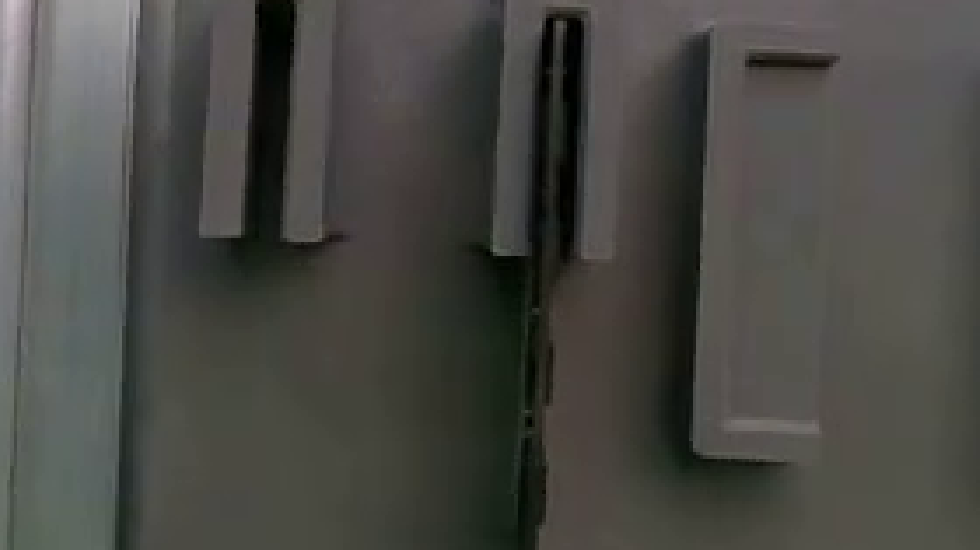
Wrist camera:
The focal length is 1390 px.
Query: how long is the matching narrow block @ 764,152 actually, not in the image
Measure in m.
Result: Maybe 0.057 metres.
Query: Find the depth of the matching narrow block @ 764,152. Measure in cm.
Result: I'd estimate 18.7 centimetres.
